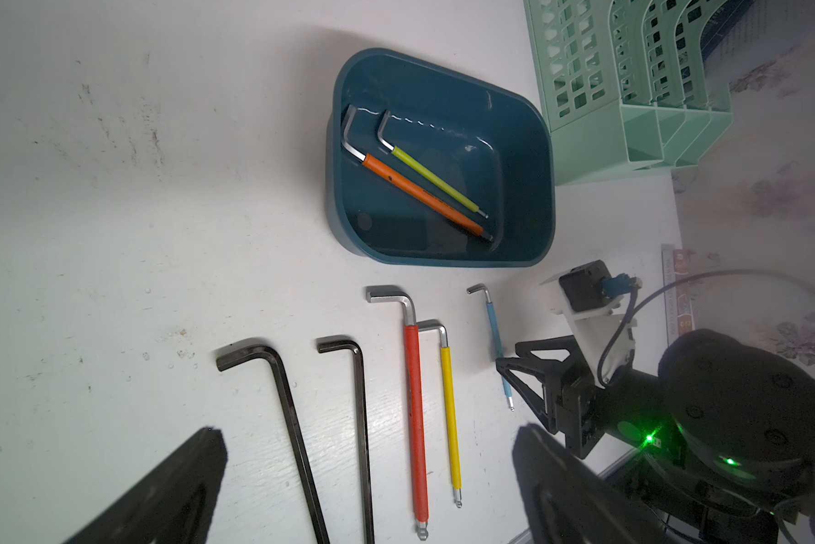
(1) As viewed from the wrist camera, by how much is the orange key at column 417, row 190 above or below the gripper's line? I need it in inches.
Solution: Viewed through the wrist-mounted camera, the orange key at column 417, row 190 is displaced vertically from the gripper's boresight by 0.3 inches up.
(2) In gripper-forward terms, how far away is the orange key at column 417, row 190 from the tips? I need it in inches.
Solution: Along the tool axis, the orange key at column 417, row 190 sits beyond the tool tip by 10.1 inches.
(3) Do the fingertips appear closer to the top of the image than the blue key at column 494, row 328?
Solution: No.
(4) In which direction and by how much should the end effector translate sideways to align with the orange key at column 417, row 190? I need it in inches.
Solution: To line the gripper up with the orange key at column 417, row 190, it needs to move 1.9 inches right.
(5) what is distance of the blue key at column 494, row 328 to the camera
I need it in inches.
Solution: The blue key at column 494, row 328 lies at roughly 14.3 inches from the camera.
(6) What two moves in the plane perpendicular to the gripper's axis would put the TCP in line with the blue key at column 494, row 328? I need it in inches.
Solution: The alignment correction needed for the blue key at column 494, row 328 in the end effector's frame is 5.8 inches right and 5.4 inches down.
